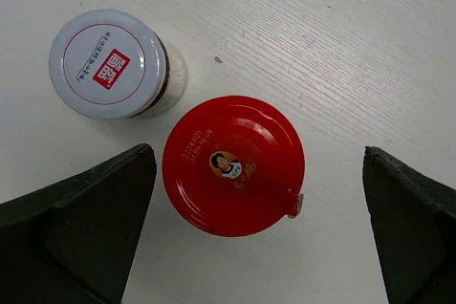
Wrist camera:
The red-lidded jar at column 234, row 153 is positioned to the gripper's left.
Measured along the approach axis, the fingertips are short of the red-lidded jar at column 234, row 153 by 0.01 metres.
